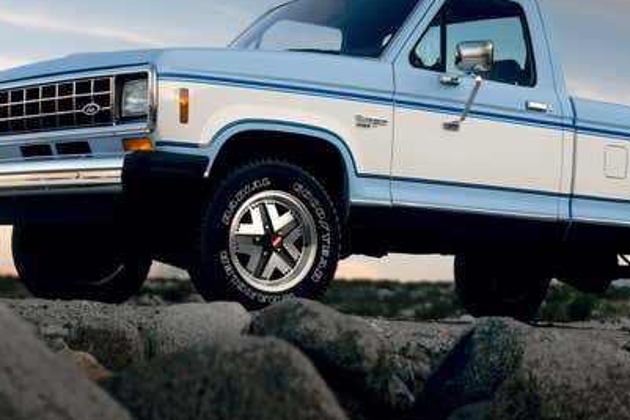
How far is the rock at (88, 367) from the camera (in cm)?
616.8
